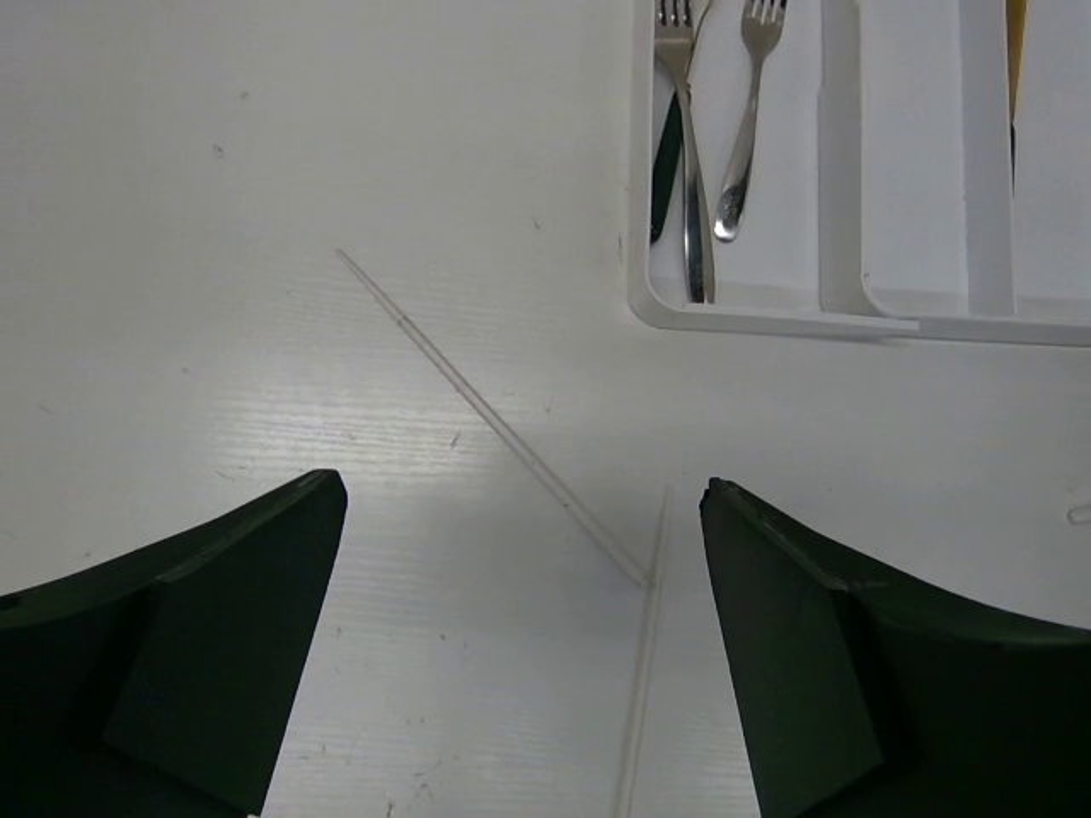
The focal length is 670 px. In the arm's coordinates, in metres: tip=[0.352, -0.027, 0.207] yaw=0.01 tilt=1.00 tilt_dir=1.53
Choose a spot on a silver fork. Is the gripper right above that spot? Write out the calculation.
Silver fork: at (767, 38)
Where the gripper would land: (505, 493)
Error right in the image ~ 0.139 m
Error up in the image ~ 0.248 m
Image right, in the arm's axes = (cos(yaw), sin(yaw)) = (cos(0.01), sin(0.01)) = (1.000, 0.010)
Image up, in the arm's axes = (-sin(yaw), cos(yaw)) = (-0.010, 1.000)
Move = error right * image right + error up * image up = 0.139 * (1.000, 0.010) + 0.248 * (-0.010, 1.000) = (0.137, 0.249) m
New position = tip + move = (0.352, -0.027) + (0.137, 0.249) = (0.489, 0.222) m
Length of the move = sqrt(0.137**2 + 0.249**2) = 0.284 m
Lined up (within 0.02 m)? 0.284 >= 0.02, so no
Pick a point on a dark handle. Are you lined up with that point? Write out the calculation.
Dark handle: at (669, 154)
Where the gripper would land: (505, 493)
Error right in the image ~ 0.083 m
Error up in the image ~ 0.176 m
Image right, in the arm's axes = (cos(yaw), sin(yaw)) = (cos(0.01), sin(0.01)) = (1.000, 0.010)
Image up, in the arm's axes = (-sin(yaw), cos(yaw)) = (-0.010, 1.000)
Move = error right * image right + error up * image up = 0.083 * (1.000, 0.010) + 0.176 * (-0.010, 1.000) = (0.081, 0.177) m
New position = tip + move = (0.352, -0.027) + (0.081, 0.177) = (0.433, 0.150) m
Length of the move = sqrt(0.081**2 + 0.177**2) = 0.195 m
Lined up (within 0.02 m)? 0.195 >= 0.02, so no
